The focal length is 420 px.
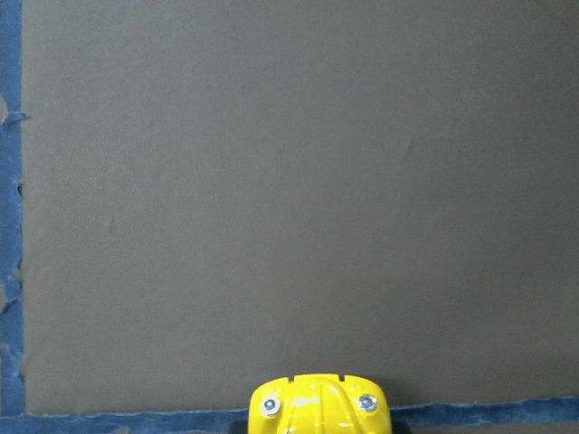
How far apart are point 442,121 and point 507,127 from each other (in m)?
0.03

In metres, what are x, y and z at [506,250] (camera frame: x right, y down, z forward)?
(0.087, 0.013, 0.169)

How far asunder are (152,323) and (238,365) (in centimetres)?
3.9

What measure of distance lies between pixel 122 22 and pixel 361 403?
176 mm

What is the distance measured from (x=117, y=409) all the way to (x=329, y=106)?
15.0 centimetres

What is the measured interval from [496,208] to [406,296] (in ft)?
0.17

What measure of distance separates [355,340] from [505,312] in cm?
6.1

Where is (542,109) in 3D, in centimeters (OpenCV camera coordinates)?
(10.4, -4.5, 17.3)

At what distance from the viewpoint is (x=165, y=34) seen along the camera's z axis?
0.18 m

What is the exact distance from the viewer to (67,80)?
177mm

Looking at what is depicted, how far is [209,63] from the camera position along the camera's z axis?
0.580ft

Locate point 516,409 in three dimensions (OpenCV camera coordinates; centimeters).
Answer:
(8.9, 7.5, 16.5)

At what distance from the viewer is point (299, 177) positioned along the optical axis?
17.3 cm

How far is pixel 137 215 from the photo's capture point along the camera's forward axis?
0.17 metres

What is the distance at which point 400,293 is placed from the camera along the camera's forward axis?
0.554ft

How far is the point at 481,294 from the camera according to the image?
0.553ft

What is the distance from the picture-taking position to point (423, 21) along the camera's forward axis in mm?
176

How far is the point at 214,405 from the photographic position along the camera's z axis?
16.7cm
